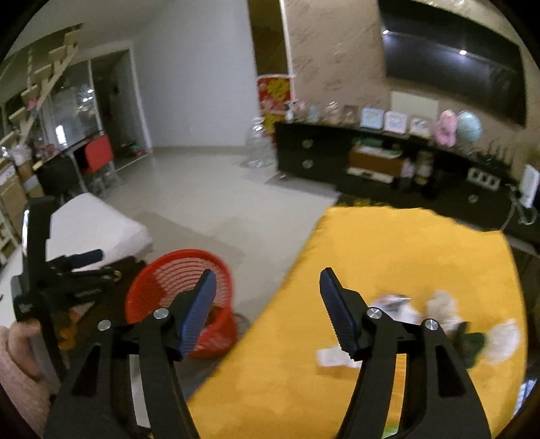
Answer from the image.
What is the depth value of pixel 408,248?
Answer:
About 349 mm
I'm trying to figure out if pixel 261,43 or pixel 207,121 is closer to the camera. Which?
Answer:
Pixel 261,43
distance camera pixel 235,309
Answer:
About 714 mm
